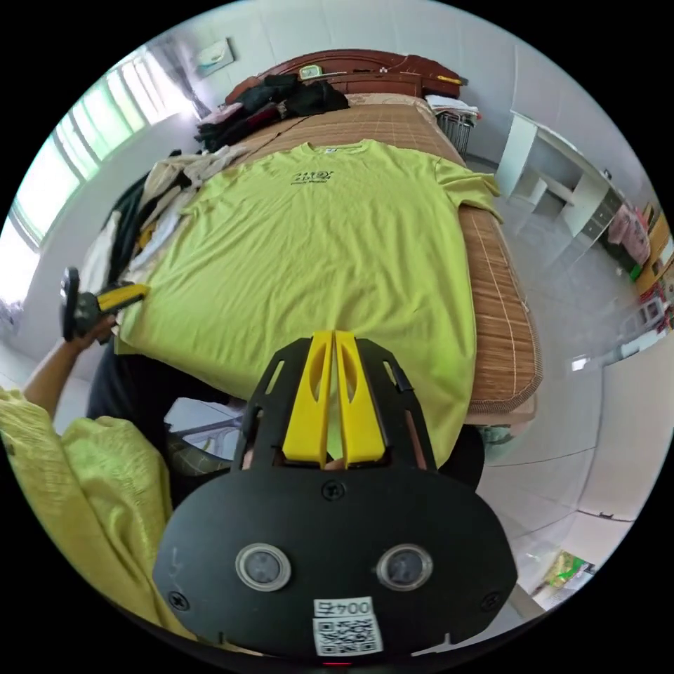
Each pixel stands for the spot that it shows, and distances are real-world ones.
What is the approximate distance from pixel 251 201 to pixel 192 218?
0.203 meters

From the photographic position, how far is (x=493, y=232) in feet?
0.828

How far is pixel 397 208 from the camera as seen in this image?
291 mm

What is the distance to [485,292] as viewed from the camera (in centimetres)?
20.7

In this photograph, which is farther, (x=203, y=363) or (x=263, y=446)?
(x=203, y=363)

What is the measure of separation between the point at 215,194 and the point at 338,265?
54.3cm

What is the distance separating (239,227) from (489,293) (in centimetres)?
45.4

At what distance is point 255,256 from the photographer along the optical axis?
0.938 feet

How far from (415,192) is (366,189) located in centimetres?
9.7

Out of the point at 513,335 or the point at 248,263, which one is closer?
the point at 513,335

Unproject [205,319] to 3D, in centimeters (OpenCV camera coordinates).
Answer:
(-19.0, -3.3, 24.2)

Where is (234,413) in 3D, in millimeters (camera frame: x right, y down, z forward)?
(-460, 308, 763)

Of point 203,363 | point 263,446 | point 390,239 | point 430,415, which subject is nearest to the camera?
point 263,446

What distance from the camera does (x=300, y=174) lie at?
39.0 centimetres

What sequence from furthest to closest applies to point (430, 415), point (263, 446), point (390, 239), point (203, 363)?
point (390, 239)
point (203, 363)
point (430, 415)
point (263, 446)

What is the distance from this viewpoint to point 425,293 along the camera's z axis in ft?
0.679

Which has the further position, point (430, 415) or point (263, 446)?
point (430, 415)

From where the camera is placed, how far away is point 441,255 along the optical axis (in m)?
0.237

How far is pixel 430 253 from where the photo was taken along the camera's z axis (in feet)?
0.788

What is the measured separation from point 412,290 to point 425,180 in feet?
1.007

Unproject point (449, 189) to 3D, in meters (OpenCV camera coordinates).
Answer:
(0.220, -0.305, 0.286)

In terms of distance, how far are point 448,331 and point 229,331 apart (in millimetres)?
253

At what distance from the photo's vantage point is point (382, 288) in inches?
8.64
